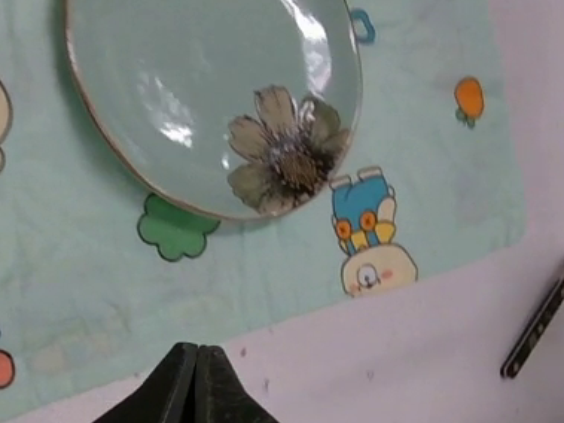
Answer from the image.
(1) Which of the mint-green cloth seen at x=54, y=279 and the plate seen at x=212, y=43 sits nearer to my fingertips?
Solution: mint-green cloth
